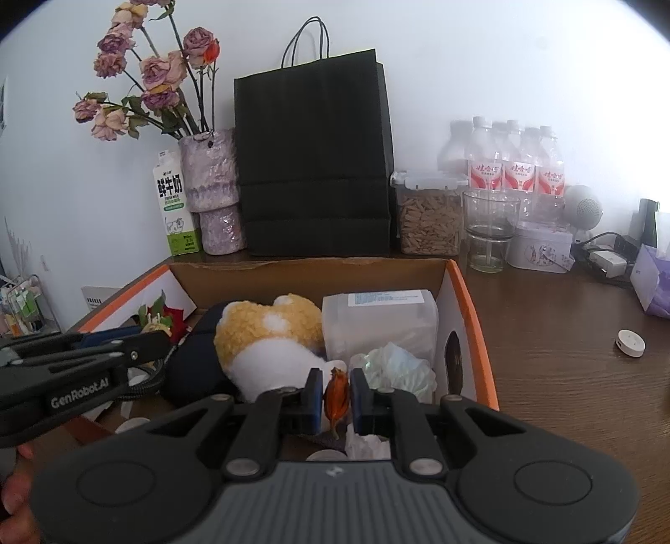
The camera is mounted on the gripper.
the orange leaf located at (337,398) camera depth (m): 0.126
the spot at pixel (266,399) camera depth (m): 0.088
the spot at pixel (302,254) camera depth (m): 0.528
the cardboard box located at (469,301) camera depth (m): 0.209
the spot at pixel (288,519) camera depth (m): 0.042
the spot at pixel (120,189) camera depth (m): 0.707
